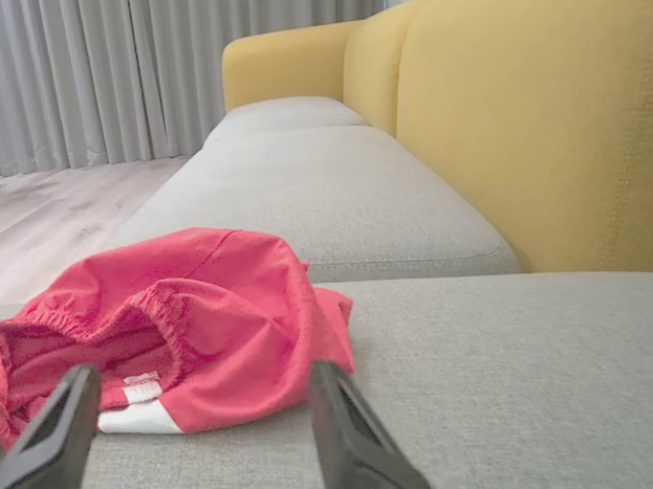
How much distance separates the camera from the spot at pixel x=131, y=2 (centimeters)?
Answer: Approximately 339.3 cm.
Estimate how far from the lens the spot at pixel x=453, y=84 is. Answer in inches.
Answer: Depth: 43.6 in.
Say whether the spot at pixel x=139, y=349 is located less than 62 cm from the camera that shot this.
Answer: yes
